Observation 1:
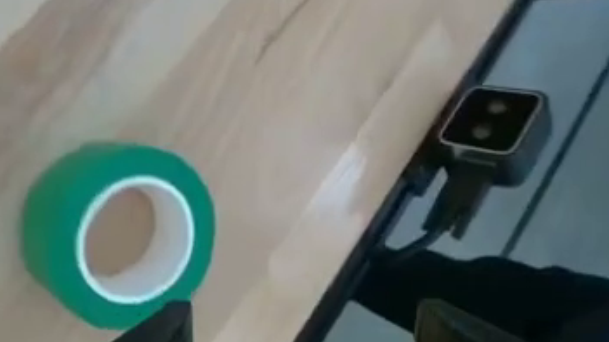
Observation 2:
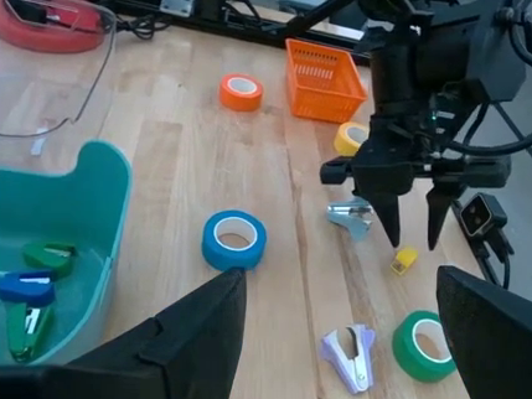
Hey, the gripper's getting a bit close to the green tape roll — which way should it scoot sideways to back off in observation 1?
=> right
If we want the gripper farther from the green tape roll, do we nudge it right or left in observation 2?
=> left
